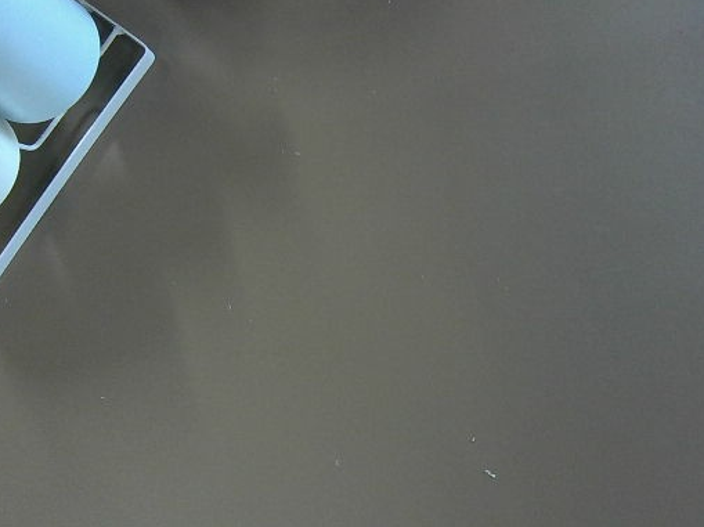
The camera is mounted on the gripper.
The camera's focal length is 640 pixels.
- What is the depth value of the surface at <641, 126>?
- Approximately 42.1 cm.
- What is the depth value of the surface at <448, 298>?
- Approximately 42.1 cm.
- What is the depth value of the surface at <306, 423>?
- Approximately 42.0 cm.
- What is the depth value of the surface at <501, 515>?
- Approximately 41.5 cm.
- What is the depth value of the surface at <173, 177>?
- Approximately 42.7 cm.
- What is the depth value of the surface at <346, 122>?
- Approximately 42.6 cm.
